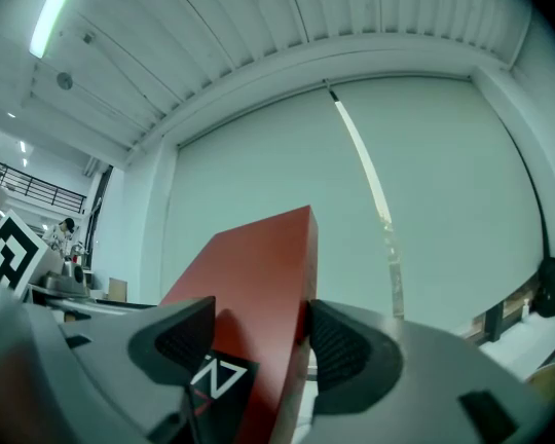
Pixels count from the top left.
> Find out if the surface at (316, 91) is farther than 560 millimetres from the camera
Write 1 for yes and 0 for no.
1
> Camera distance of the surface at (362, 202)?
793 millimetres
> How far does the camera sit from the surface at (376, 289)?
669 millimetres
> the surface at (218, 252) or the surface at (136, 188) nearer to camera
the surface at (218, 252)
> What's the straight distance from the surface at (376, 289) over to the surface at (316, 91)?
1526 millimetres
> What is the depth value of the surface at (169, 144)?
1471 millimetres
